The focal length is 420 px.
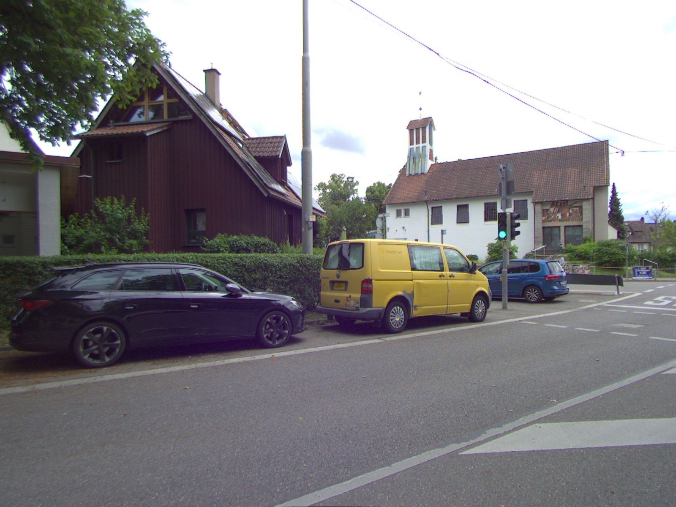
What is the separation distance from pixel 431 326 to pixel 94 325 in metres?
6.59

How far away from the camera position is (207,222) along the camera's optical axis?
15974 millimetres

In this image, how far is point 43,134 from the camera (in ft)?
26.4

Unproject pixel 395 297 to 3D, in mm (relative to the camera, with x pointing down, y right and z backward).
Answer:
(928, 1256, -9108)

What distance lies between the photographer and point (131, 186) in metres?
15.1

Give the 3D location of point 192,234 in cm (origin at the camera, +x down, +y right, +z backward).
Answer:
(-74, -585, -1662)

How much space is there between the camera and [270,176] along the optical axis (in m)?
18.7

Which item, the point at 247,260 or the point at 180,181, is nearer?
the point at 247,260

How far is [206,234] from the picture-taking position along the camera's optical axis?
1600 centimetres

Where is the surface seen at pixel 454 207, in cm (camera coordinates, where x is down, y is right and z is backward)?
(-550, 1443, -5166)

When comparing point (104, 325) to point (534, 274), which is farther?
point (534, 274)

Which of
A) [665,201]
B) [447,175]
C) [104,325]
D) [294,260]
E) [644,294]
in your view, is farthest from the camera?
[665,201]

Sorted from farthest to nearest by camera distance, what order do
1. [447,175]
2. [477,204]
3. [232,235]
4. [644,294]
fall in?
[447,175]
[477,204]
[644,294]
[232,235]

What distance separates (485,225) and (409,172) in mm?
14222

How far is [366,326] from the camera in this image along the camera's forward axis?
30.1 feet

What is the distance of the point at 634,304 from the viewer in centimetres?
1345

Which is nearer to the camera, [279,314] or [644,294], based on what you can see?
[279,314]

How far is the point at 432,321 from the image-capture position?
10216 millimetres

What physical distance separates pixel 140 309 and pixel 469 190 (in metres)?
48.5

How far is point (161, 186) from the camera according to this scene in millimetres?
15907

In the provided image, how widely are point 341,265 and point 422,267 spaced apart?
1989 millimetres

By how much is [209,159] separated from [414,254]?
9.92 meters

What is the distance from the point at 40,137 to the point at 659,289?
22.9 meters
